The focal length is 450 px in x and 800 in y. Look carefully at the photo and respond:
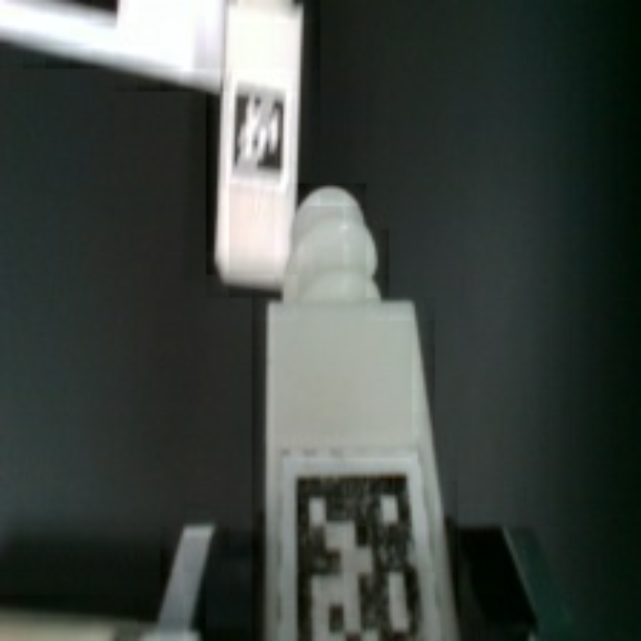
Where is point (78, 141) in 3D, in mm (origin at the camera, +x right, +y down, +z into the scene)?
(-108, -43, 199)

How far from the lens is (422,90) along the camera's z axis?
8.65 inches

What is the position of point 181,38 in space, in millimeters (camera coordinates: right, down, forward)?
(-65, -70, 205)

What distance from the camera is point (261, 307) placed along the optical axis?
205 mm

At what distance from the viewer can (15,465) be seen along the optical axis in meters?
0.191

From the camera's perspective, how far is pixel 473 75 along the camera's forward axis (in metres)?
0.222

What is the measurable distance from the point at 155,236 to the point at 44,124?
0.179 ft

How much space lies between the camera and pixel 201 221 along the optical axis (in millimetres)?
204

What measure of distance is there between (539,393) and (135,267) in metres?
0.192

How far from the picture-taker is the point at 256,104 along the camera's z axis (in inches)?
7.05

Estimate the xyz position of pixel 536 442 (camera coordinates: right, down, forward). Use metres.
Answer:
(0.103, 0.035, 0.221)

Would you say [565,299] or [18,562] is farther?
[565,299]

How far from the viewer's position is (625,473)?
0.745 feet

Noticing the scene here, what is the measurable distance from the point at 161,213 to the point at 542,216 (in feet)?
0.598

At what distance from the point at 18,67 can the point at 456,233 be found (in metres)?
0.202

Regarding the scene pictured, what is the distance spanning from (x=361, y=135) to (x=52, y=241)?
0.459 ft

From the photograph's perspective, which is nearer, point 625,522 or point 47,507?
point 47,507

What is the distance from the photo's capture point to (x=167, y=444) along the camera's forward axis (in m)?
0.199

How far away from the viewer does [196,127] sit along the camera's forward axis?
0.206 m

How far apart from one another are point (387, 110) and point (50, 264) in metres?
0.157

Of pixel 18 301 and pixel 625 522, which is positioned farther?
pixel 625 522
